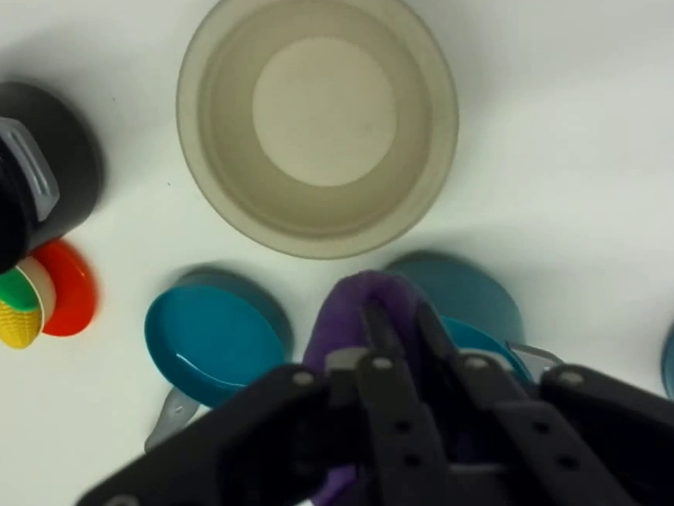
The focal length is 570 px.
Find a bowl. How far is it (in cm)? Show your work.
Position in the image: (320, 116)
Edge pixels: (178, 124), (457, 124)
Size in the image = 457 - 178 = 279 px
True size ≈ 15.3 cm
Depth = focal length × true size / size in the image = 570 × 15.3 / 279 = 31.3 cm
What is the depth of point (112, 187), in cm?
40.8
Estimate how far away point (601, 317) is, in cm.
34.6
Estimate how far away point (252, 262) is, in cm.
40.2
